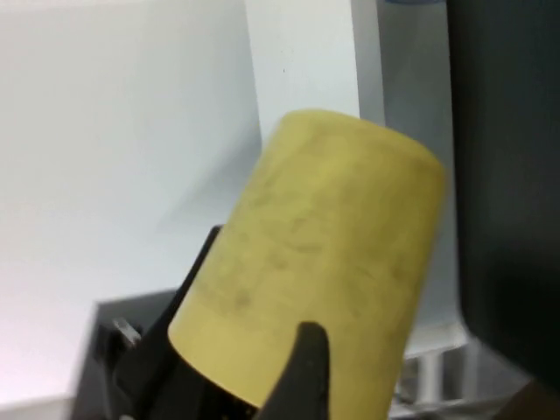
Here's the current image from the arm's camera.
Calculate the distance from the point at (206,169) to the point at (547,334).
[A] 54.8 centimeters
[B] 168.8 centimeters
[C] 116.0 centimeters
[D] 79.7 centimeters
D
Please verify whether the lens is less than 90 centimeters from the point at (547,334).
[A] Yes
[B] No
A
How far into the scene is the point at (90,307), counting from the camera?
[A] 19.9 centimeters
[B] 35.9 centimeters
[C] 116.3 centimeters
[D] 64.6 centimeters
C
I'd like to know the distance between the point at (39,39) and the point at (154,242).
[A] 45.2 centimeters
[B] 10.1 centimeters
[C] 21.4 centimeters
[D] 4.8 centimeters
A
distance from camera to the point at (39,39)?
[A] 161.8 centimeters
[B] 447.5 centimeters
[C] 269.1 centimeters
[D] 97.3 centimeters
D
